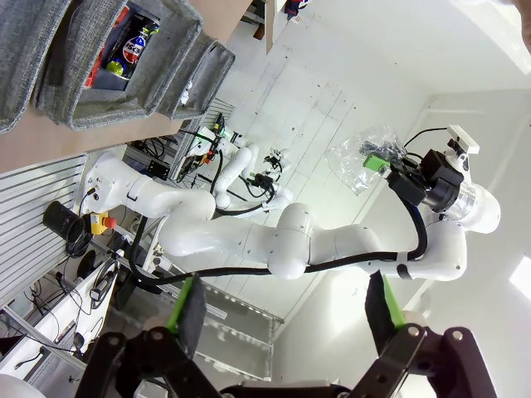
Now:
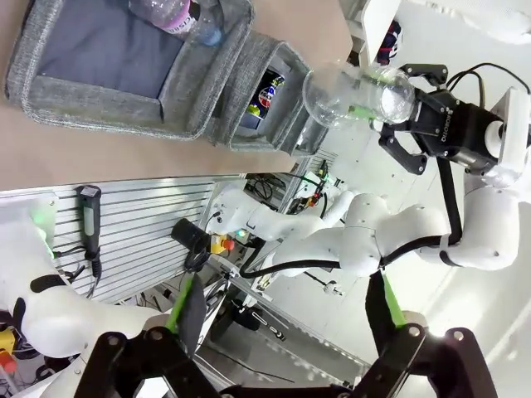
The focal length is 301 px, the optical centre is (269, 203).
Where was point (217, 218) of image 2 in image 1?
[93, 195]
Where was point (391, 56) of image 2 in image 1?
[300, 7]
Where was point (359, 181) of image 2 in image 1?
[258, 134]
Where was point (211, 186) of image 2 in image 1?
[82, 158]
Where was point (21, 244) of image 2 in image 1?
out of view
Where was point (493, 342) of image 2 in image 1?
[404, 300]
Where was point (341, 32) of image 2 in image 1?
out of view
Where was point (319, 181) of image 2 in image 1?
[213, 137]
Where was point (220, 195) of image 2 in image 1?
[94, 167]
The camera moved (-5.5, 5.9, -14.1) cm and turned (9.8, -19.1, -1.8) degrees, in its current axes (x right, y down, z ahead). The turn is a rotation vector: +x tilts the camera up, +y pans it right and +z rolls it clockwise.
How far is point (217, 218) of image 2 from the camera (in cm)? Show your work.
Same point in image 1: (93, 195)
Lens distortion: too large to triangulate
Depth by eye: about 108.1 cm
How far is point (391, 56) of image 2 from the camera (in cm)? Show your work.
Same point in image 1: (300, 7)
Lens distortion: too large to triangulate
Depth by eye: about 232.2 cm
